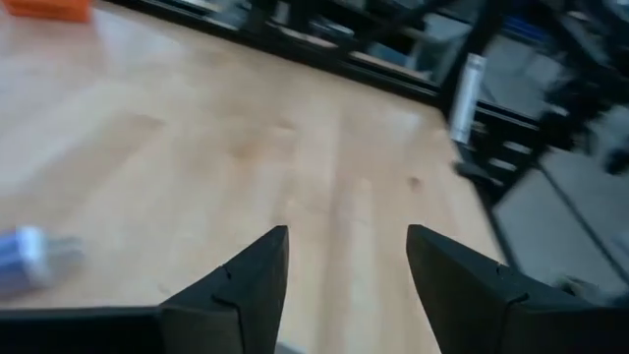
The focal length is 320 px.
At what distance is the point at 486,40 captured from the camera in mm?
520

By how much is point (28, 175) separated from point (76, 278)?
4.19 inches

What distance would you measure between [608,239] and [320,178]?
9.367 ft

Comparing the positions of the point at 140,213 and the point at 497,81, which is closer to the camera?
the point at 140,213

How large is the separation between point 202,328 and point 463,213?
37.0cm

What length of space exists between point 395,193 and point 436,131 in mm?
218

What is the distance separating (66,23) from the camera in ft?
1.440

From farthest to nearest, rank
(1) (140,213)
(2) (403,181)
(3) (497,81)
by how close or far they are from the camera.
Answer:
(3) (497,81) → (2) (403,181) → (1) (140,213)

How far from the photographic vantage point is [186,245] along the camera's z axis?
235mm

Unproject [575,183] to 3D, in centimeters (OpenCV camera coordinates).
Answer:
(231.5, 2.3, 282.0)

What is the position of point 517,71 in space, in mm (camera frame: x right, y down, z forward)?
(2894, -1581, 4552)

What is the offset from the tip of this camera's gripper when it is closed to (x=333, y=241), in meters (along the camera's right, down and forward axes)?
(0.004, 0.034, 0.170)

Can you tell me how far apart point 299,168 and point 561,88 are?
1.966 feet

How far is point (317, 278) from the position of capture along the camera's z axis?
246 millimetres

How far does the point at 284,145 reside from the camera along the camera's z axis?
14.51 inches

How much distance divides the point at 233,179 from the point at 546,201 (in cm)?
282.6

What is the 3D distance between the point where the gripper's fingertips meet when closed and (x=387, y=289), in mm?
169

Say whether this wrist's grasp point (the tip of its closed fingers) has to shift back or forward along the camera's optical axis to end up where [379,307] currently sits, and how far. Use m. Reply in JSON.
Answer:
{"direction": "forward", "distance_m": 0.132}

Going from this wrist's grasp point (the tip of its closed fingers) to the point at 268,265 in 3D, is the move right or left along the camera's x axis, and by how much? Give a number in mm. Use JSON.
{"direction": "left", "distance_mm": 22}

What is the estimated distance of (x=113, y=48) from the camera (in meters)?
0.422

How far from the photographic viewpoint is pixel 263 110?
1.358 feet

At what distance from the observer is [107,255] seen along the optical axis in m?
0.212

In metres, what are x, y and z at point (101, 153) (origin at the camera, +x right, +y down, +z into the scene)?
(-0.190, -0.024, 0.278)

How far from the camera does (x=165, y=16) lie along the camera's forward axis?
547 mm

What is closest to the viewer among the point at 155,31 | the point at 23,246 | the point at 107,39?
the point at 23,246

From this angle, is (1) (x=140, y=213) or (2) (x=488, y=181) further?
(2) (x=488, y=181)

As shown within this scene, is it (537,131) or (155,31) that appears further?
(537,131)
